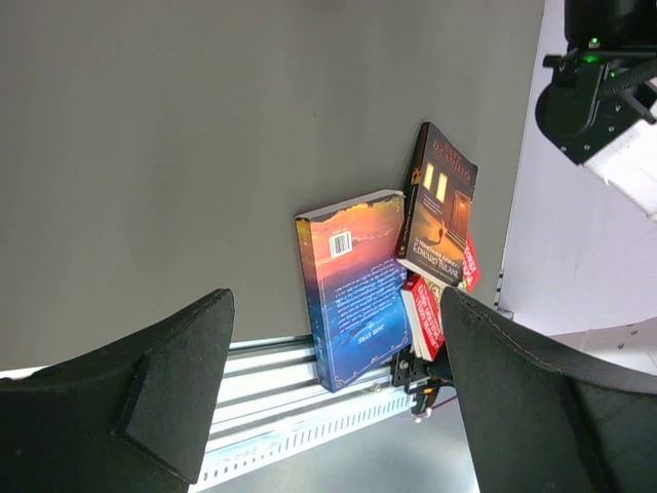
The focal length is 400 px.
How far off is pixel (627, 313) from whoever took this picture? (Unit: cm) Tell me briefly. The picture puts pixel (627, 313) at a depth of 71.3 centimetres.
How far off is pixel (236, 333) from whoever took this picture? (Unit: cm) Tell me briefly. The picture puts pixel (236, 333) at a depth of 39.0 centimetres.
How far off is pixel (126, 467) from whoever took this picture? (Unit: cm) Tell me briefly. The picture puts pixel (126, 467) at a depth of 7.6 centimetres.
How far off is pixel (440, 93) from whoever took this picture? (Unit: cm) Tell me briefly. The picture puts pixel (440, 93) at a depth of 56.1 centimetres.
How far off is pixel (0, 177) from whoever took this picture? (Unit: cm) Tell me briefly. The picture puts pixel (0, 177) at a depth of 25.3 centimetres.
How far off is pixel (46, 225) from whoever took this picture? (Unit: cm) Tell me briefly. The picture puts pixel (46, 225) at a depth of 27.3 centimetres.
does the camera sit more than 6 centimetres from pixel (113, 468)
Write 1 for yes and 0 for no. 1
